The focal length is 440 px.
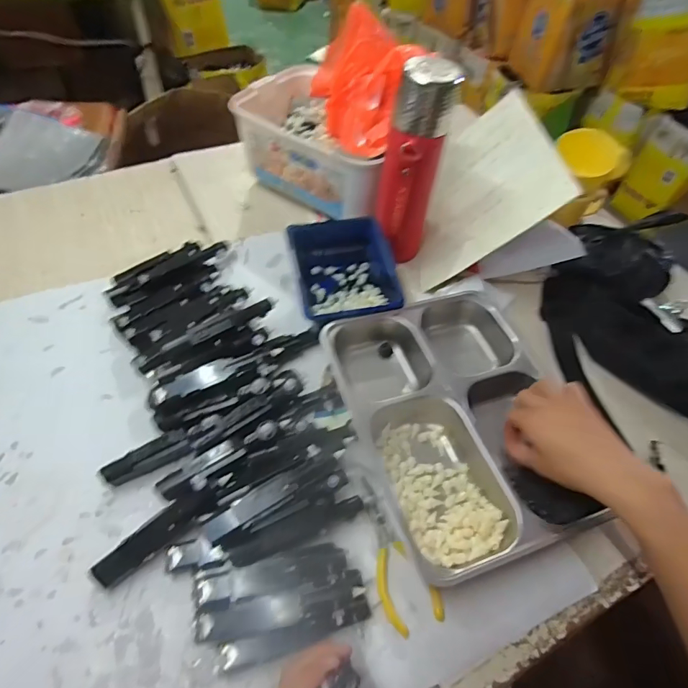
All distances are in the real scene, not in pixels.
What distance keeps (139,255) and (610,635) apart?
3.767ft

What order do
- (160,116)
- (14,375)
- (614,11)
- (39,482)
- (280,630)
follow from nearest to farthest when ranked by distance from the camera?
(280,630), (39,482), (14,375), (160,116), (614,11)

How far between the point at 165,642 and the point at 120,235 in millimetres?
510

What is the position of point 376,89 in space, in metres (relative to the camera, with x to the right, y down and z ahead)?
(0.043, -0.343, 0.596)

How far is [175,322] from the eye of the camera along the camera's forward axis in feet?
1.636

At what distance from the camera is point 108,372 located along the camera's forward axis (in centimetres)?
50.2

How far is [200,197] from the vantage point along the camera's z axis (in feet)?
2.340

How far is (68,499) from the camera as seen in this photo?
411mm

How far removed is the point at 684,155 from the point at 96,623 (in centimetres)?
195.3

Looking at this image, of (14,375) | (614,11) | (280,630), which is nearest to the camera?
(280,630)

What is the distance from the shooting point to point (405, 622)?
14.13 inches

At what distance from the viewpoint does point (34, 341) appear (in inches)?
20.46

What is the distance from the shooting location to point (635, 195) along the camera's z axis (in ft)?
5.428

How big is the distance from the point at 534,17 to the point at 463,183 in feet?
4.377

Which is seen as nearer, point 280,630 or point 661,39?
point 280,630

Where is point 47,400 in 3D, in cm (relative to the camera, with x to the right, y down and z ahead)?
(-31.9, 6.1, 47.5)

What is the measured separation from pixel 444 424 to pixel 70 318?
0.463 metres

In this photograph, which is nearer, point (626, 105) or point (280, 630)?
point (280, 630)

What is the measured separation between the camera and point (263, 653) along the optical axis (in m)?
0.337

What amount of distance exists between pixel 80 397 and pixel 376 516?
339 mm

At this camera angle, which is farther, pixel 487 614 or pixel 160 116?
pixel 160 116

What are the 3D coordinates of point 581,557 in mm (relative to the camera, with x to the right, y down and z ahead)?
(212, 191, 395)

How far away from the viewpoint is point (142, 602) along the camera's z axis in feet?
1.214
